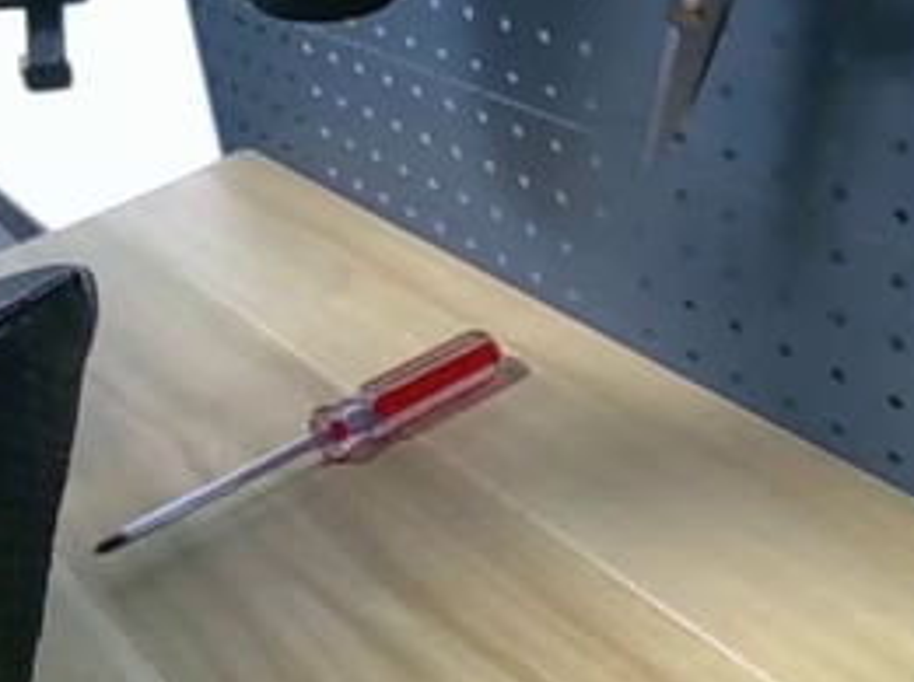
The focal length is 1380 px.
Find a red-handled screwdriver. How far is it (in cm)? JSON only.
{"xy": [457, 372], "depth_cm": 57.0}
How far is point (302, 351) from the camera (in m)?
0.612
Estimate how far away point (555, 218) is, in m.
0.600
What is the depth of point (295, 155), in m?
0.784
